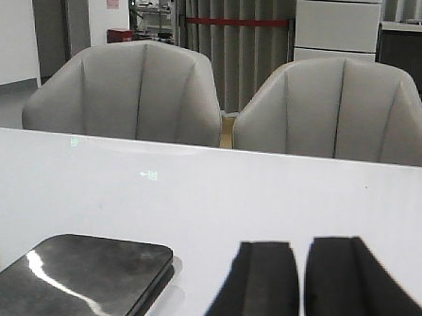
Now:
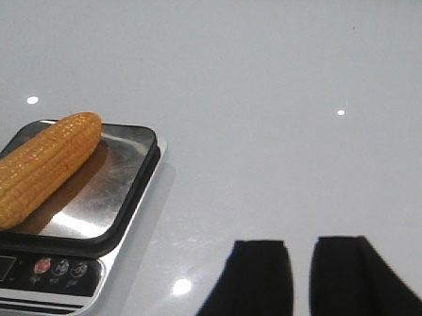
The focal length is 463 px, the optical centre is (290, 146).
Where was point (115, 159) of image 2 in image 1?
[130, 270]
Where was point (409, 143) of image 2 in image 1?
out of view
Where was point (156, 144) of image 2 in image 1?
[171, 262]
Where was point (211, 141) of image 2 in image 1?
[223, 270]
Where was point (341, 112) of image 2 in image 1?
hidden
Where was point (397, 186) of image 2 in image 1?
out of view
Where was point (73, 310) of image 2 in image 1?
out of view
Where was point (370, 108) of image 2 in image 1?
[383, 252]
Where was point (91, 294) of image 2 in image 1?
out of view
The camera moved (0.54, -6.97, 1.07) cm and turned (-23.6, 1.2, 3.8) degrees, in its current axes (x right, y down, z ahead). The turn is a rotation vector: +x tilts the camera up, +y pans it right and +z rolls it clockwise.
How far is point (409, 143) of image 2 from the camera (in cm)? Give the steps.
In image 1: out of view, so can't triangulate
Estimated depth ≈ 50.7 cm
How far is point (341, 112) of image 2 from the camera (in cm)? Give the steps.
In image 1: hidden, so can't triangulate
Estimated depth ≈ 54.9 cm
